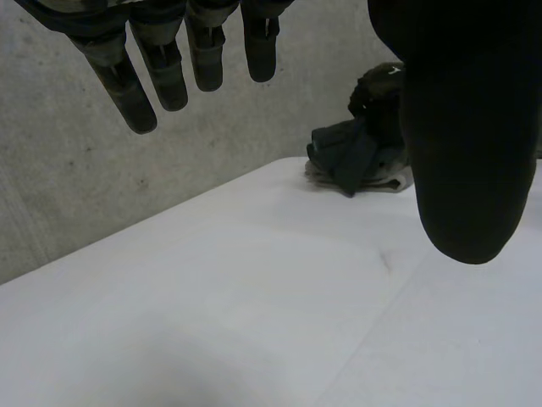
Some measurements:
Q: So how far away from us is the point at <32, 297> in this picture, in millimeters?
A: around 470 mm
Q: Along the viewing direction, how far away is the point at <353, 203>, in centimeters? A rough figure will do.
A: around 55 cm
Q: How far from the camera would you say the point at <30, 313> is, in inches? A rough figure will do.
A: around 17 in
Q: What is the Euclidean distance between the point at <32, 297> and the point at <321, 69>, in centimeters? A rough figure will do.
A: around 98 cm
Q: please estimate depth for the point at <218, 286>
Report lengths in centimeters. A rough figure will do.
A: around 40 cm
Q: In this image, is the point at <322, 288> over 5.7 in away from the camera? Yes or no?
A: yes
